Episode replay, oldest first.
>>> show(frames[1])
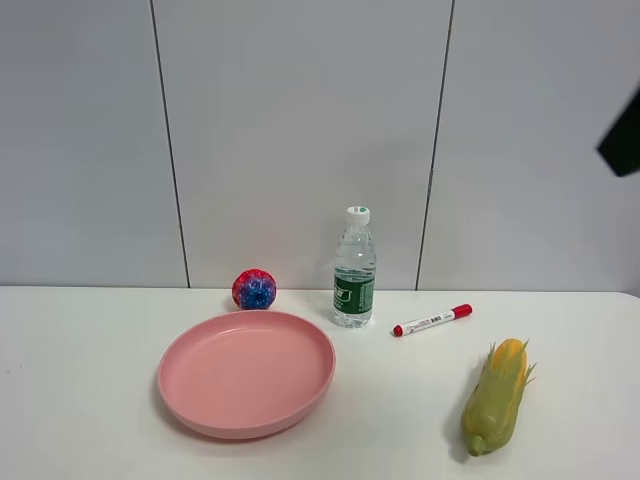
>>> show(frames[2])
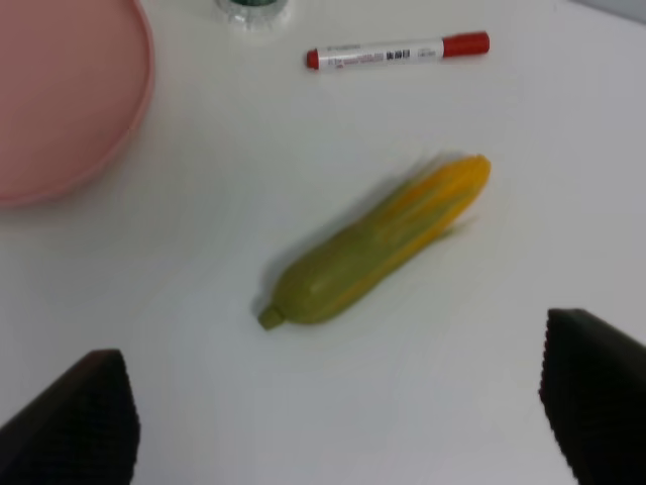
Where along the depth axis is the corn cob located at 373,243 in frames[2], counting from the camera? ~42.0 cm
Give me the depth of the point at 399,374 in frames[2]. ~43.6 cm
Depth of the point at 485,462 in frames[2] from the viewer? ~42.2 cm
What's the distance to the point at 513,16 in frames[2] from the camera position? ~54.0 cm
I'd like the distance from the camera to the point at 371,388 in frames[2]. ~43.1 cm
